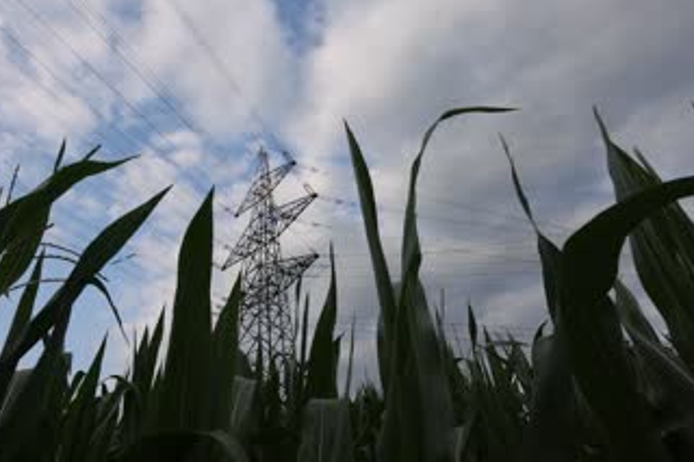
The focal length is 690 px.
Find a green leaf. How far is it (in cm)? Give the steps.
Pixel: (191, 332)
Edge pixels: (183, 428), (211, 191)
Size in the image = sqrt((211 - 183)^2 + (428 - 191)^2) = 239 px
Real size: about 45.0 cm
Depth = focal length * real size / size in the image = 690 * 45.0 / 239 = 129.9 cm
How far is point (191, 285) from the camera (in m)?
1.274
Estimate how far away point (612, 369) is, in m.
0.952
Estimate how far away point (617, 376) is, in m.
0.954
